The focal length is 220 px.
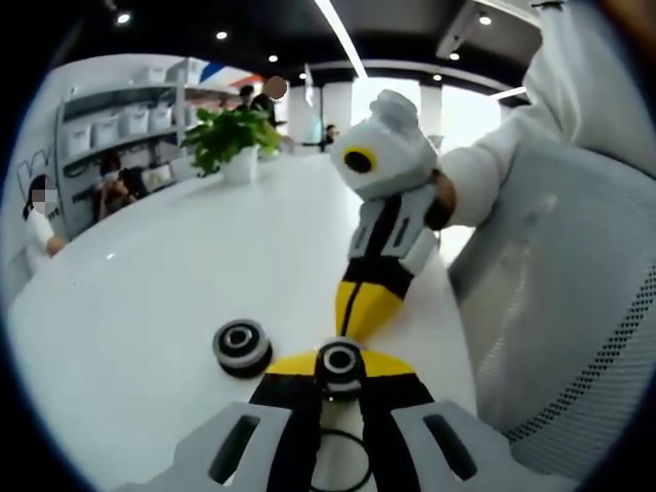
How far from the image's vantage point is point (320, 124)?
1902 mm

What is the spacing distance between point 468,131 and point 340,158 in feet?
17.30

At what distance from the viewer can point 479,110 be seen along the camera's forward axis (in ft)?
10.82

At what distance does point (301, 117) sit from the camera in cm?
427.2

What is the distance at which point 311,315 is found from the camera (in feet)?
0.58

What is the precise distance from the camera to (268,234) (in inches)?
12.55

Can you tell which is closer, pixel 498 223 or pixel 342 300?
pixel 342 300

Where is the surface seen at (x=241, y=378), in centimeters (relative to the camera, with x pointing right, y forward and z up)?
(-6.4, 12.0, -8.6)

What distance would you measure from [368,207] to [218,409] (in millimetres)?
204

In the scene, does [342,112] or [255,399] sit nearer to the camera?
[255,399]

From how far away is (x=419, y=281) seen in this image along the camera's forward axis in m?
0.22

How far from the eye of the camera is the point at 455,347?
0.14 metres

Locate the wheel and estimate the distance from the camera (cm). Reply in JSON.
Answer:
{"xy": [244, 346], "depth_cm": 12.3}

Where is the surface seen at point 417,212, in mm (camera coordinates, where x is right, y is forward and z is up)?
(60, 149, 28)

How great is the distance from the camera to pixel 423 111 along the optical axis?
12.481 feet

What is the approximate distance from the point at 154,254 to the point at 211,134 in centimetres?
49.0

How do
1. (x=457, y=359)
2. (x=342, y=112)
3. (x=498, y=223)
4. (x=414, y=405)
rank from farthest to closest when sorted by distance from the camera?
1. (x=342, y=112)
2. (x=498, y=223)
3. (x=457, y=359)
4. (x=414, y=405)

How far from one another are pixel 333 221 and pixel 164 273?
27.3 cm
